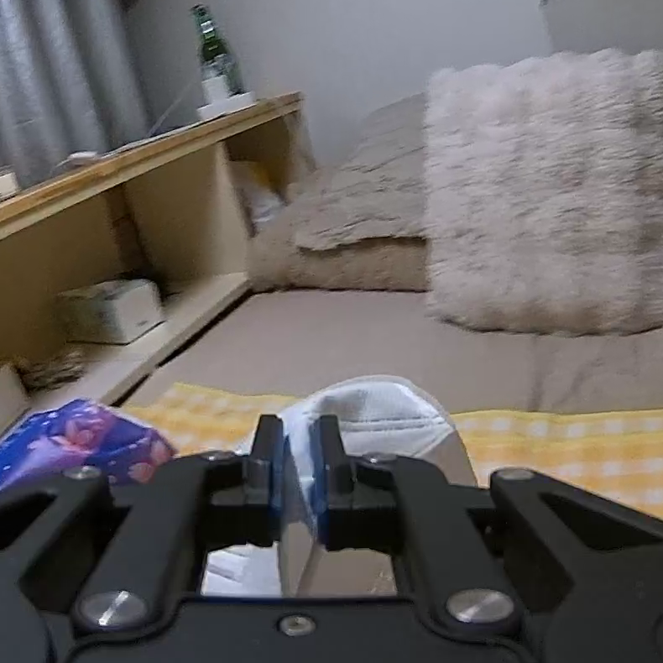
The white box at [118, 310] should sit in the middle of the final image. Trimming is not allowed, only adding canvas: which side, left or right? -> left
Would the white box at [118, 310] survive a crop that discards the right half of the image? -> yes
